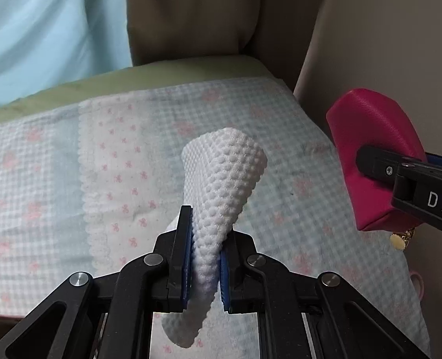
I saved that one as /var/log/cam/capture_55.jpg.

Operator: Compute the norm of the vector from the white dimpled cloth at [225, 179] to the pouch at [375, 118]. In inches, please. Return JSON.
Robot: {"estimate_in": 4.2}
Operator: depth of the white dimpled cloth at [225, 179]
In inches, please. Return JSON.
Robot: {"estimate_in": 4.2}
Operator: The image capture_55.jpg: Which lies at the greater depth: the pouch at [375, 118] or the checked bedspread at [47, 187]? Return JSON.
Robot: {"estimate": "checked bedspread"}
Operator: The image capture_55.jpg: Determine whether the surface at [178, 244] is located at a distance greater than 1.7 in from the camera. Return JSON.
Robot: {"estimate": true}
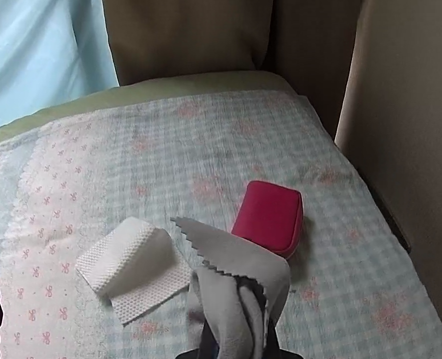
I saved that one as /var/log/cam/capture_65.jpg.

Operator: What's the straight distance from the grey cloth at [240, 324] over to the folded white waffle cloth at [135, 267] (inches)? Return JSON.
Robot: {"estimate_in": 9.4}
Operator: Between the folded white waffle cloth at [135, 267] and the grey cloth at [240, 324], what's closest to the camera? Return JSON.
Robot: {"estimate": "grey cloth"}
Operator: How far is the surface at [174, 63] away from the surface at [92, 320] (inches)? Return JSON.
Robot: {"estimate_in": 22.9}
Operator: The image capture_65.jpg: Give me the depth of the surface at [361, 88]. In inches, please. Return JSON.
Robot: {"estimate_in": 24.4}
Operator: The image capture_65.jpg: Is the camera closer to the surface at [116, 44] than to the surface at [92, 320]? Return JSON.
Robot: {"estimate": false}
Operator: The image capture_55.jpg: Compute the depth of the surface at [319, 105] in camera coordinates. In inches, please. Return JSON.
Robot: {"estimate_in": 27.9}
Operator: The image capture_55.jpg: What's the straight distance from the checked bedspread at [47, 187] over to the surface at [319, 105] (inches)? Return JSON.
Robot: {"estimate_in": 30.9}
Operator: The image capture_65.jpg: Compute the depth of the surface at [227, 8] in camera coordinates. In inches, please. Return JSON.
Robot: {"estimate_in": 22.6}
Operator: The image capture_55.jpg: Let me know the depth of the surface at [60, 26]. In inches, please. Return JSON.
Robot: {"estimate_in": 21.4}
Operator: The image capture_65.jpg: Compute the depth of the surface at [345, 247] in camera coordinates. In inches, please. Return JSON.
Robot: {"estimate_in": 12.9}
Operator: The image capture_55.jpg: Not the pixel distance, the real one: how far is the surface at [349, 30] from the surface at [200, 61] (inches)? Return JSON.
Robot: {"estimate_in": 17.4}
